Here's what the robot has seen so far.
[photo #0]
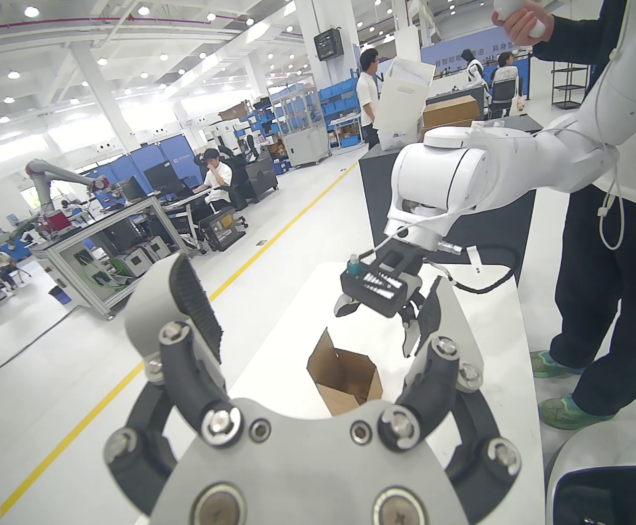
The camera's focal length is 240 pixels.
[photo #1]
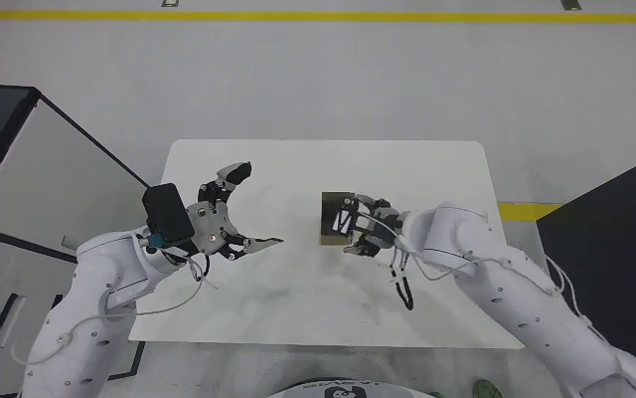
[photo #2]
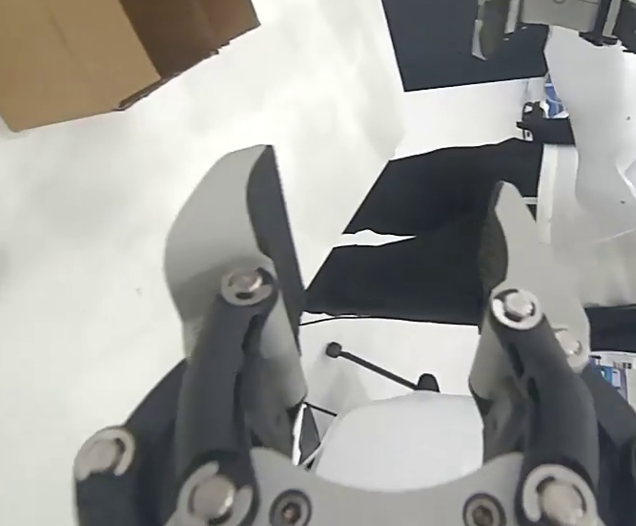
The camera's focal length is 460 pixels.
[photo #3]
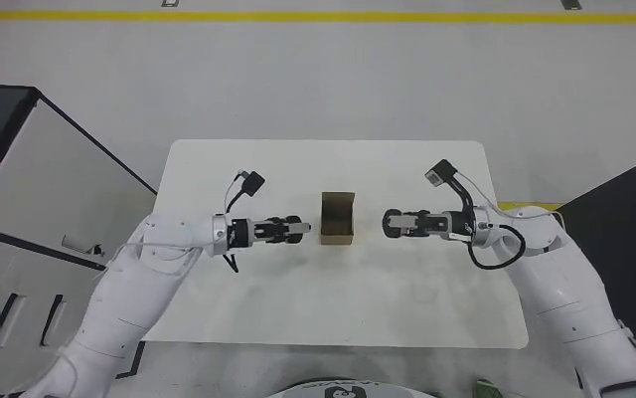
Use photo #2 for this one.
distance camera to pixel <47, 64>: 0.6 ft.
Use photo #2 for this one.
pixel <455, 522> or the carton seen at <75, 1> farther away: The carton seen at <75, 1>.
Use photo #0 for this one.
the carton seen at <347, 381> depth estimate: 1.6 ft.
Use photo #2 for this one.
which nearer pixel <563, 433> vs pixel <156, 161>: Pixel <563, 433>.
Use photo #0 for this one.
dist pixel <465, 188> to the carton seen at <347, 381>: 1.3 ft.
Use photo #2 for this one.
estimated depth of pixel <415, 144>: 8.2 ft.
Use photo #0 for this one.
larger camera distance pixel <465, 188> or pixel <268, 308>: Pixel <268, 308>.
